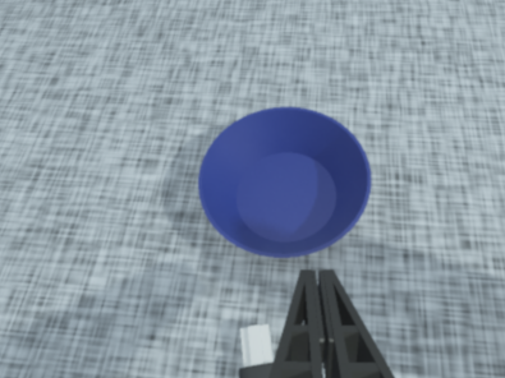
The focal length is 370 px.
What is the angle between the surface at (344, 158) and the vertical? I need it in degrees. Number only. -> 32
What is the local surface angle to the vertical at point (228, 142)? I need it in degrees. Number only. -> 31
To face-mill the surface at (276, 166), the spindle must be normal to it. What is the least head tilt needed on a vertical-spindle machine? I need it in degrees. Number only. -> 0
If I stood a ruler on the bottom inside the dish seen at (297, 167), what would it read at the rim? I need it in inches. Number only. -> 0.8
